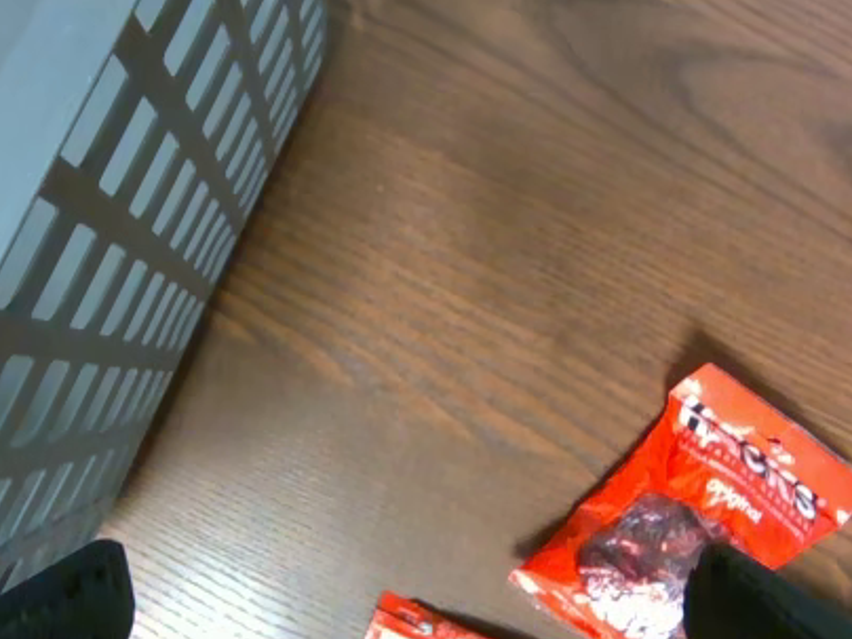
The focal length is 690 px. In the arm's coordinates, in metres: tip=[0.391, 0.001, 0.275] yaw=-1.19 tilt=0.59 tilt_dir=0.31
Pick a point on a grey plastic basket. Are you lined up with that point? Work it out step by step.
Grey plastic basket: at (64, 93)
Where the gripper would land: (376, 469)
Offset right in the image ≈ -0.059 m
Offset up in the image ≈ 0.079 m
Image right, in the arm's axes = (cos(yaw), sin(yaw)) = (cos(-1.19), sin(-1.19)) = (0.372, -0.928)
Image up, in the arm's axes = (-sin(yaw), cos(yaw)) = (0.928, 0.372)
Move = offset right × image right + offset up × image up = -0.059 × (0.372, -0.928) + 0.079 × (0.928, 0.372) = (0.051, 0.084) m
Target = tip + move = (0.391, 0.001) + (0.051, 0.084) = (0.442, 0.085) m
Distance to move = √(0.051² + 0.084²) = 0.098 m
Lined up (within 0.02 m)? 0.098 ≥ 0.02, so no
